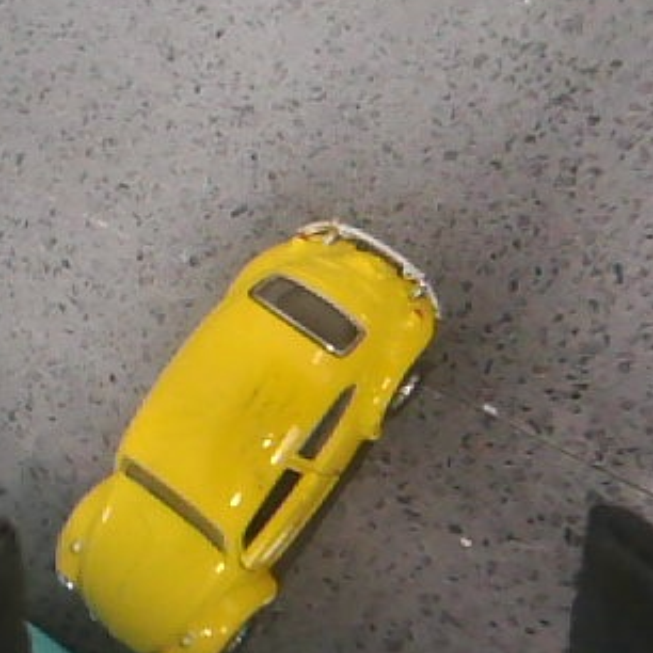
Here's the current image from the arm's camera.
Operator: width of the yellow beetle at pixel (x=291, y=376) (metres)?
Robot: 0.043 metres or so.
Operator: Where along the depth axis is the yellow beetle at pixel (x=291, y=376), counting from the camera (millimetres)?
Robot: That's 211 millimetres.
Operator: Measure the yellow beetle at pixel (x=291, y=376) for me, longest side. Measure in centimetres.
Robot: Somewhere around 10.4 centimetres.
